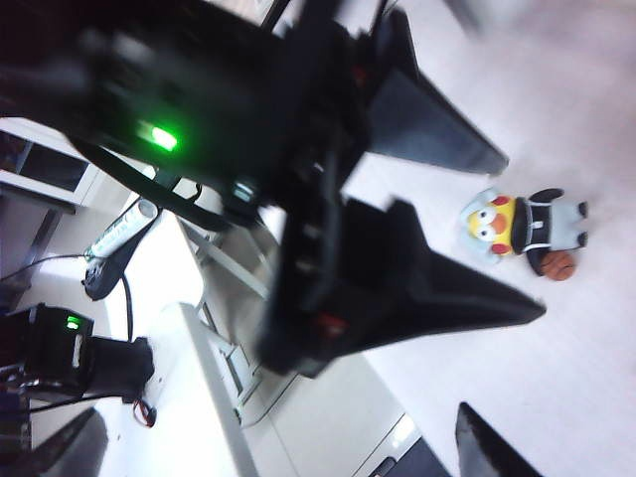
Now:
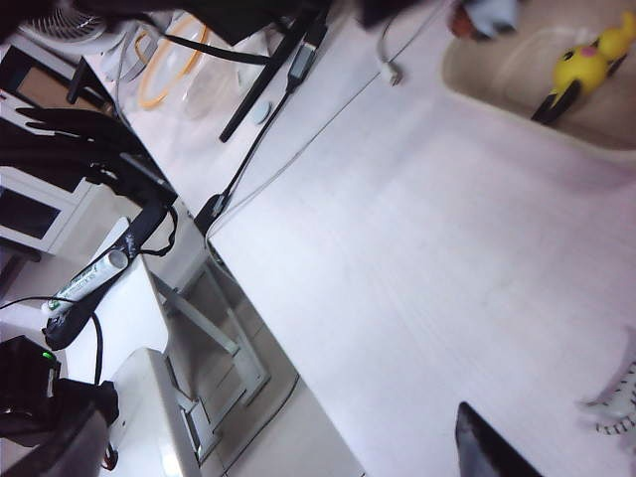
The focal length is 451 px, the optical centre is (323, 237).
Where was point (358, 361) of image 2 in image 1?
hidden
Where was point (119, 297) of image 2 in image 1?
[152, 246]
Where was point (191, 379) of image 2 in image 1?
[229, 323]
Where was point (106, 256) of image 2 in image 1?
[136, 206]
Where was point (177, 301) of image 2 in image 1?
[209, 249]
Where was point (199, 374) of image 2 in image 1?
[236, 318]
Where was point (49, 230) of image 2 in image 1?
[80, 182]
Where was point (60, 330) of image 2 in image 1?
[98, 281]
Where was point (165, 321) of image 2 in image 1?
[199, 269]
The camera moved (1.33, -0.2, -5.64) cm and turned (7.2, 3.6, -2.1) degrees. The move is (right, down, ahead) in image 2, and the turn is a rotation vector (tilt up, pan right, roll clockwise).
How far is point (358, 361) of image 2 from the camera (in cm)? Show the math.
In image 1: hidden, so can't triangulate
Depth ≈ 34.0 cm
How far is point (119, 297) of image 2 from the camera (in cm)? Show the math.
In image 1: (152, 246)
Lens distortion: small
With the camera's turn undone = (152, 246) rotated by (-7.2, -3.6, 2.1) degrees = (116, 297)
Parallax in x = 116 - 119 = -3 px, too small to triangulate
Depth ≈ 145.9 cm
